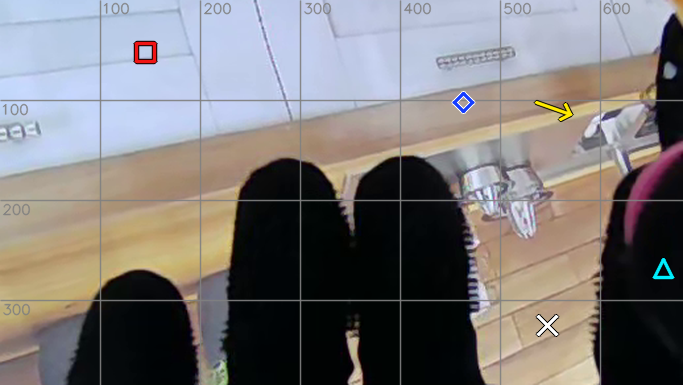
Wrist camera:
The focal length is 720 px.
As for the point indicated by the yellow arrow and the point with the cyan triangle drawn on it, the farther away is the point indicated by the yellow arrow.
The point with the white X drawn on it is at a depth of 52.7 cm.
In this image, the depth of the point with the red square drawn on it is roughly 43.7 cm.
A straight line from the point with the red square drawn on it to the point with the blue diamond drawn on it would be 22.9 cm long.
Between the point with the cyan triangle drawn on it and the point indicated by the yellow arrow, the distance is 53.3 cm.
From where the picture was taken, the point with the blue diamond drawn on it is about 54.3 cm away.
